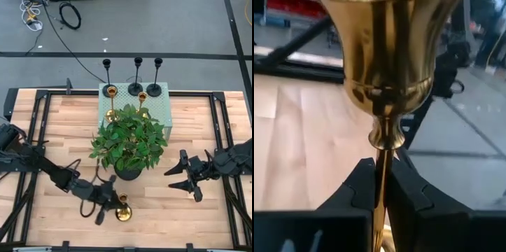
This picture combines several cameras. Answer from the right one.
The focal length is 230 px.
camera-to-cup near 388,48 distance (inches) ... 2.6
pixel 416,223 z-depth (inches) ... 2.4
line length the cup near 388,48 to pixel 444,50 (inches) ... 23.2
pixel 418,119 camera range (inches) ... 26.1
pixel 487,86 vs pixel 290,66 depth delta (inches) ... 147.7
3D dist pixel 290,66 to pixel 416,223 (inches) ... 20.5
pixel 418,119 to pixel 411,60 straight line (inches) ... 23.8
pixel 465,130 camera depth (inches) ... 98.5
